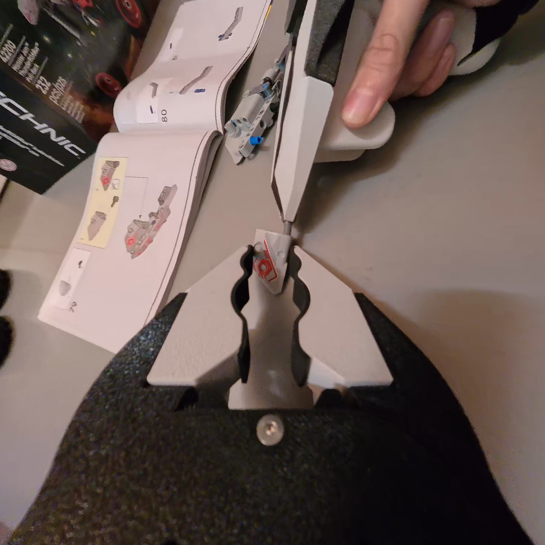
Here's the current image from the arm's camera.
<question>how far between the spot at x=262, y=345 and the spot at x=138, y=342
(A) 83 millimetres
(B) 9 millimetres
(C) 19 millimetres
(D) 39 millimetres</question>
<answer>A</answer>
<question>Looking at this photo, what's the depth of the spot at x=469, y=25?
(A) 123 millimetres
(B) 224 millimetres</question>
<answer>A</answer>
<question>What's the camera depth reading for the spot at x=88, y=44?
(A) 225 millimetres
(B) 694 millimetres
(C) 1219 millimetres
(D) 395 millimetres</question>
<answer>A</answer>
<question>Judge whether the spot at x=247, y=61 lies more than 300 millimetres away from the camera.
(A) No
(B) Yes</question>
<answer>A</answer>
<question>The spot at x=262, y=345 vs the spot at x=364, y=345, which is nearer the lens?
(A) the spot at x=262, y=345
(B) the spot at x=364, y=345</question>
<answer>B</answer>
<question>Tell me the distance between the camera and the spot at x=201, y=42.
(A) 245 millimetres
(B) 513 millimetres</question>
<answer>A</answer>
